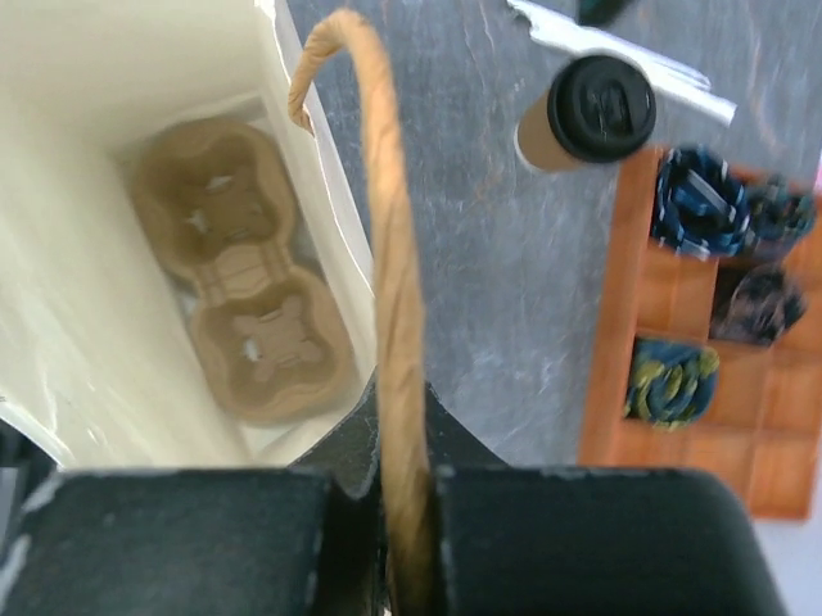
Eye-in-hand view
Seen from the camera, of the black lid at pixel [600, 99] and the orange tray at pixel [754, 439] the further one is the orange tray.
The black lid at pixel [600, 99] is approximately 8.3 centimeters in width.
